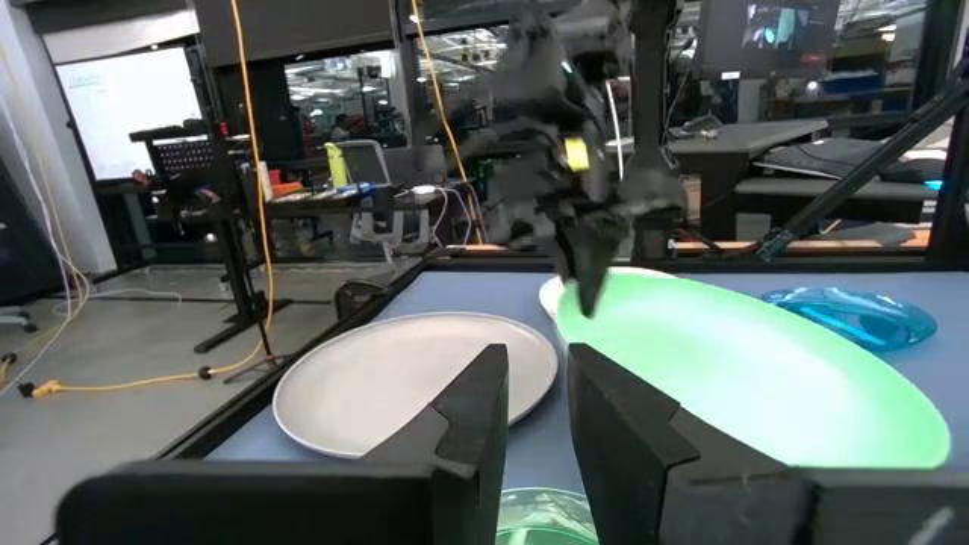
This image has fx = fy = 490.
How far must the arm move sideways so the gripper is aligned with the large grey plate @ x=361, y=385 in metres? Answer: left by 0.133 metres
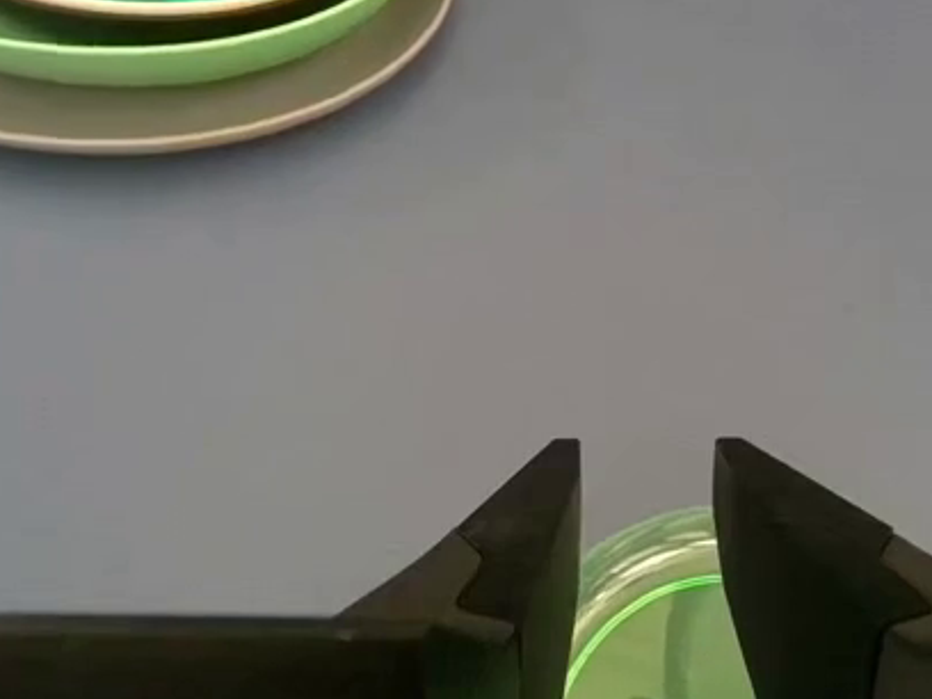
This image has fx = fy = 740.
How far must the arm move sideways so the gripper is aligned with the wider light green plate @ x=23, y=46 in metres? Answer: left by 0.188 metres
